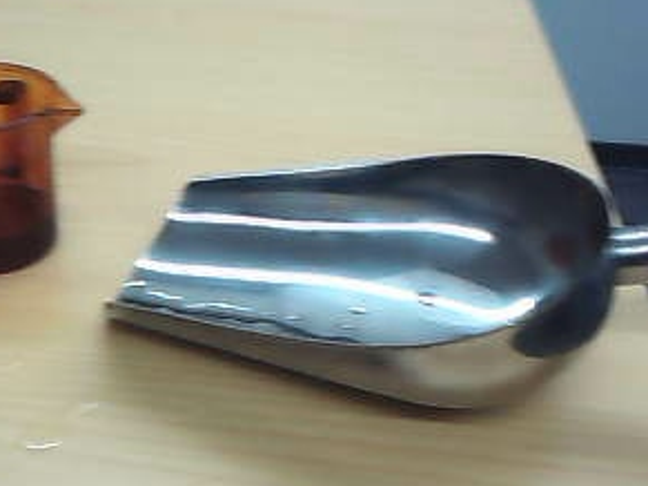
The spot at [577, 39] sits 193 centimeters from the camera.
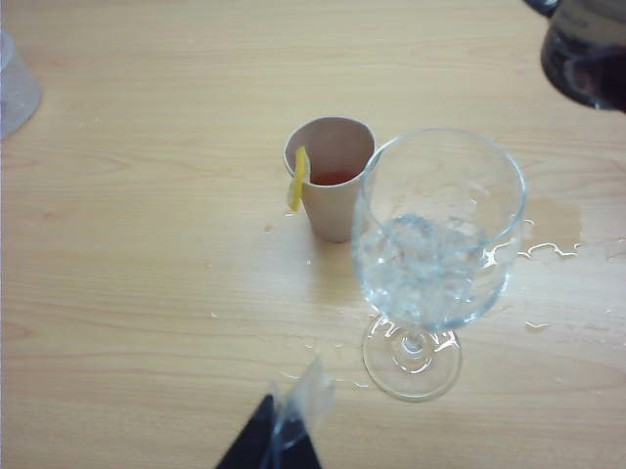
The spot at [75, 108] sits 56 centimeters from the camera.
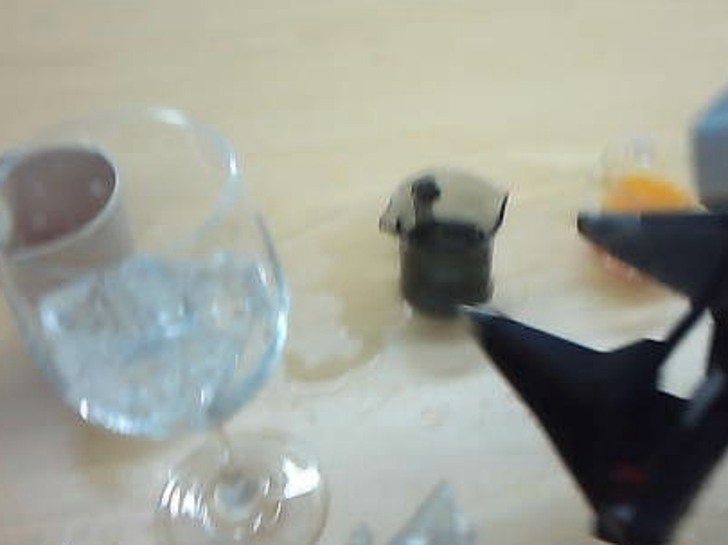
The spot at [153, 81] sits 60 centimeters from the camera.
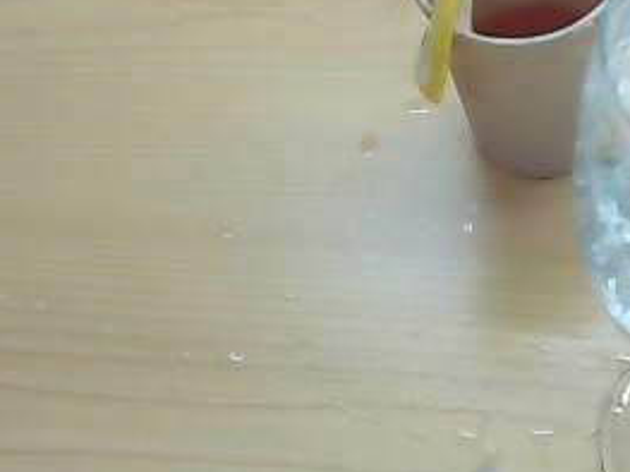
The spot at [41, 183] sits 45 centimeters from the camera.
